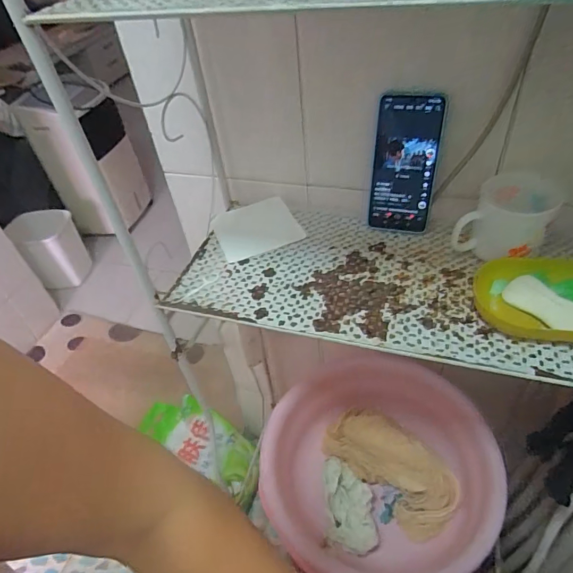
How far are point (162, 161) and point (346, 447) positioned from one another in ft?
1.97

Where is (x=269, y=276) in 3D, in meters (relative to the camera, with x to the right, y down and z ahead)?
(-0.021, -0.013, 0.540)

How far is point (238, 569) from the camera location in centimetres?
30.0

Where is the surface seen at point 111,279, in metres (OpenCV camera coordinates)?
(-0.833, -0.032, 2.009)

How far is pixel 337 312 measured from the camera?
481mm

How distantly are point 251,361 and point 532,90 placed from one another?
2.087ft

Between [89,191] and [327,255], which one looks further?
[89,191]

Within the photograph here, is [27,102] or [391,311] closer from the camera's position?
[391,311]

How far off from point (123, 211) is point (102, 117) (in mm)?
478

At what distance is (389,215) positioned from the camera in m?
0.56

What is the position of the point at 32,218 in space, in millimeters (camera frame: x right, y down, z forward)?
(-1059, -283, 1762)

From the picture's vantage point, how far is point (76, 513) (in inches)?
9.23

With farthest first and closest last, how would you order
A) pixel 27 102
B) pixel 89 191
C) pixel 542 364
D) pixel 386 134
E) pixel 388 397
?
pixel 89 191 → pixel 27 102 → pixel 388 397 → pixel 386 134 → pixel 542 364

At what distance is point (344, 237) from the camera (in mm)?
574

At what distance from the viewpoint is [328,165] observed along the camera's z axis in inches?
23.38

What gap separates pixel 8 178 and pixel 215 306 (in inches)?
74.99

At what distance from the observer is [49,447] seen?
224 mm

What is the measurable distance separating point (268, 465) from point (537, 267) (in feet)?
1.69

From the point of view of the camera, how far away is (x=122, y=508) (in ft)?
0.81

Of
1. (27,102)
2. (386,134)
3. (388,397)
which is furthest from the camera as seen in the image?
(27,102)

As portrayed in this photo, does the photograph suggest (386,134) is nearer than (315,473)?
Yes

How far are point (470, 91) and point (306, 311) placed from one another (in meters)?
0.30

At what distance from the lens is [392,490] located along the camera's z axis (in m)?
0.76
